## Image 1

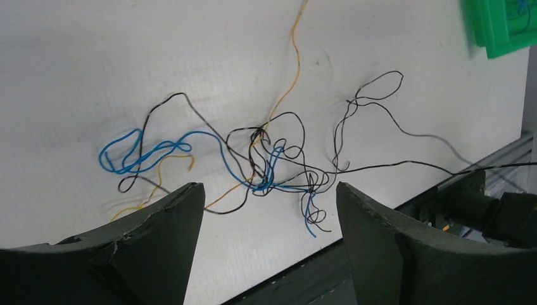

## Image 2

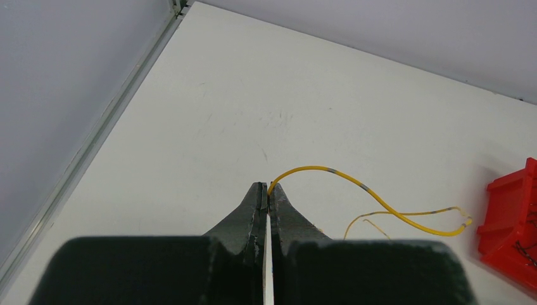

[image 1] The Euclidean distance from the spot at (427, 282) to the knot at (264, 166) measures 234 millimetres.
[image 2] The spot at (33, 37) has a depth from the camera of 352 millimetres.
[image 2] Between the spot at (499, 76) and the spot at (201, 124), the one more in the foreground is the spot at (201, 124).
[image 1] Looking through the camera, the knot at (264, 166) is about 292 millimetres away.
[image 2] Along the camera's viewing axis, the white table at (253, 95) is 528 millimetres out.
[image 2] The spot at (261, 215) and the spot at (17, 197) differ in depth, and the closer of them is the spot at (261, 215).
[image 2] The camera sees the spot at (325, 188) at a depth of 460 millimetres.
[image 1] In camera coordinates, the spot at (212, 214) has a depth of 275 millimetres.
